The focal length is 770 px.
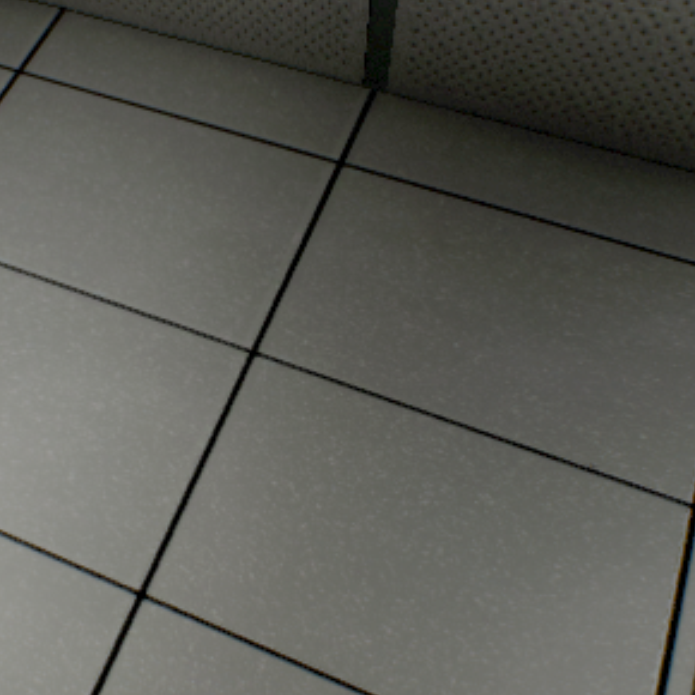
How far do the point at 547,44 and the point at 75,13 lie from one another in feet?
3.72

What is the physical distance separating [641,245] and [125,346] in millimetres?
1041

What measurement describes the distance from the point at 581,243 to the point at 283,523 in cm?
82

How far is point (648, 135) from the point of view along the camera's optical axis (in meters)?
1.63

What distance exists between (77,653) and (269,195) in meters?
0.97

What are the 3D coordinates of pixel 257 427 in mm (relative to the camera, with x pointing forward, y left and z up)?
(1398, 172, -148)

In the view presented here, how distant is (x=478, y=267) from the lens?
1.57 meters

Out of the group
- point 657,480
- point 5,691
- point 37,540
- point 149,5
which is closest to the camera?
point 5,691

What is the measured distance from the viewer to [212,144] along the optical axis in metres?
1.69

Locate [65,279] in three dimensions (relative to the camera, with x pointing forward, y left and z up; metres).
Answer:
(1.52, 0.58, 0.14)

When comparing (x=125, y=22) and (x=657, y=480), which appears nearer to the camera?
(x=657, y=480)

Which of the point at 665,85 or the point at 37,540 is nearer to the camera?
the point at 37,540

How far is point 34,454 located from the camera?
135 cm

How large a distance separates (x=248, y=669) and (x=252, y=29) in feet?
4.34

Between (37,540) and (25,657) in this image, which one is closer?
(25,657)

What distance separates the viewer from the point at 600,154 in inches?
67.5

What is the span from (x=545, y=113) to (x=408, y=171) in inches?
11.8

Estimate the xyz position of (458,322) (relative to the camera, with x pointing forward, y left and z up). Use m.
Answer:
(1.52, -0.20, 0.05)

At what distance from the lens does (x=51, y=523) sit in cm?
130

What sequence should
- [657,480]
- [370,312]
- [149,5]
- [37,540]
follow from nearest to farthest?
[37,540], [657,480], [370,312], [149,5]

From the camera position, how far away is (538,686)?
4.06ft

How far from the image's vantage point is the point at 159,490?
4.38 ft

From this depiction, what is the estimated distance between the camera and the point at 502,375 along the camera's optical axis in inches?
58.0
